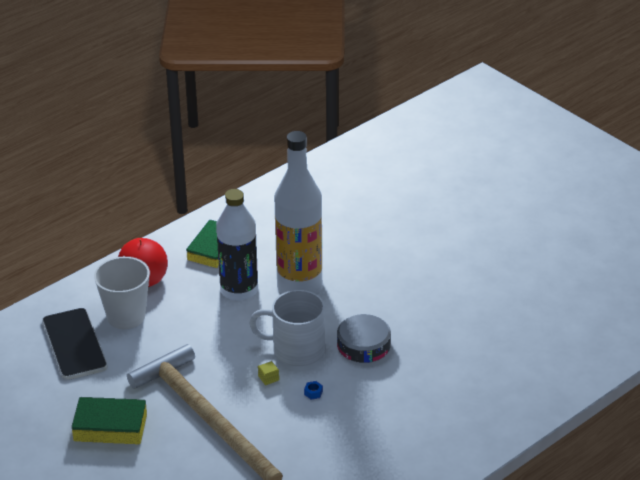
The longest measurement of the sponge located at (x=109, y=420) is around 11 cm.
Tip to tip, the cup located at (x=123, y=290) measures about 11 cm.
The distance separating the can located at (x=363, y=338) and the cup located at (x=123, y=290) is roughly 41 cm.
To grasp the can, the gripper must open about 8 cm.
